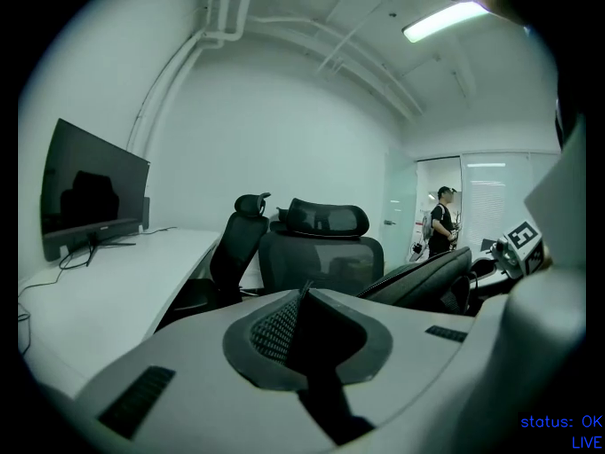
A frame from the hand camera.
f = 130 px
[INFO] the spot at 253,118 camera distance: 1.19 m
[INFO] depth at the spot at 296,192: 1.52 m
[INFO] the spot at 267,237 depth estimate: 0.47 m
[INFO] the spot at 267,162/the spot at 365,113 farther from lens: The spot at 365,113
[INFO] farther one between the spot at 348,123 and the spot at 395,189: The spot at 395,189
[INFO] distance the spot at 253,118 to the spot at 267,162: 0.54 m
